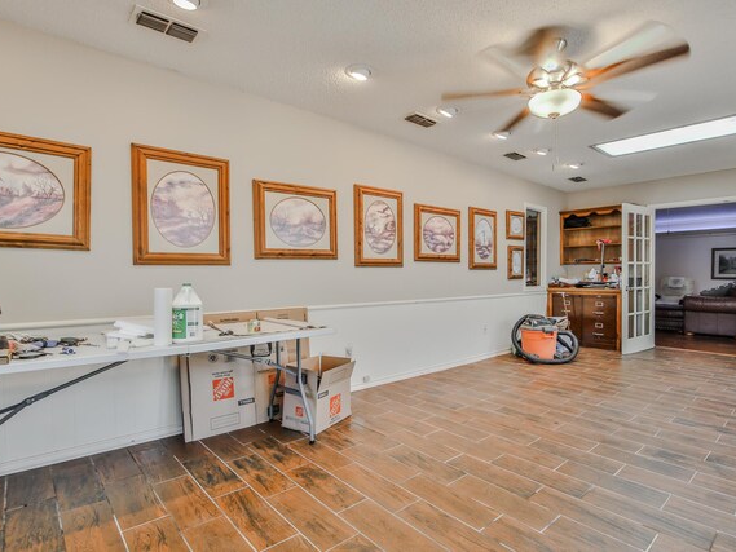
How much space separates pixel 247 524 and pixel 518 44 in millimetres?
3072

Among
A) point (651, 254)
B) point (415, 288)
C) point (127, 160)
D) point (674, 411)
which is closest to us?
point (127, 160)

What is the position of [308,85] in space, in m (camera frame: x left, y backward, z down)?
(0.46, -3.19, -1.49)

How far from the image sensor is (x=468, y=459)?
2.51 m

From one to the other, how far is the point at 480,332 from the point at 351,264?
2341mm

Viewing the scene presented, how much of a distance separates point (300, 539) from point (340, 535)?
17cm

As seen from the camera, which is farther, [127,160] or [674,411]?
[674,411]

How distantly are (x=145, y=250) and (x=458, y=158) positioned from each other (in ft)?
12.2

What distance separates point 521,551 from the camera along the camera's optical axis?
1.67 metres

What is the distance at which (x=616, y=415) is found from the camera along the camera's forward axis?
325 centimetres

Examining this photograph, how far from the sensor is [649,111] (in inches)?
141

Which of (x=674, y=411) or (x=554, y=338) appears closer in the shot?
(x=674, y=411)

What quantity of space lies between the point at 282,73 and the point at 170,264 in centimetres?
162

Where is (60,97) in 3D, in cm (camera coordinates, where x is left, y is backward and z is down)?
(191, -256, -111)

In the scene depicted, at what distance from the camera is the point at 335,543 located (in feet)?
5.69

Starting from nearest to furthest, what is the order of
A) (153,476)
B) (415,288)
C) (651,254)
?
(153,476) < (415,288) < (651,254)

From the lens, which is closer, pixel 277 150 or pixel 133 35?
pixel 133 35

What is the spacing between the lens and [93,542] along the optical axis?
1.77 meters

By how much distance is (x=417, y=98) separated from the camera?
3387 millimetres

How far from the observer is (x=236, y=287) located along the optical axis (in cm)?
324

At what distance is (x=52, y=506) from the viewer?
205cm

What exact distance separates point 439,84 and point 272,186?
1560mm

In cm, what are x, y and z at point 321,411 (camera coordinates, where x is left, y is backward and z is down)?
(33, -293, 98)
